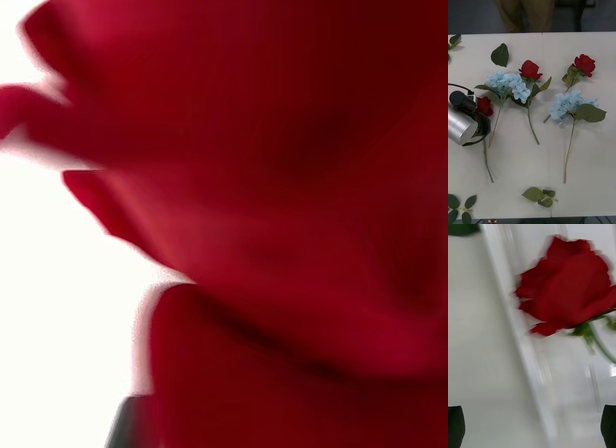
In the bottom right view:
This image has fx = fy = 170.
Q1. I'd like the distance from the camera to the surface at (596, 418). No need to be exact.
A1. about 25 centimeters

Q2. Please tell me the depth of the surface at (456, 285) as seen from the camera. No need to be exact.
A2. about 20 centimeters

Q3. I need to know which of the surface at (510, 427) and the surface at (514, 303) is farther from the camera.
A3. the surface at (510, 427)

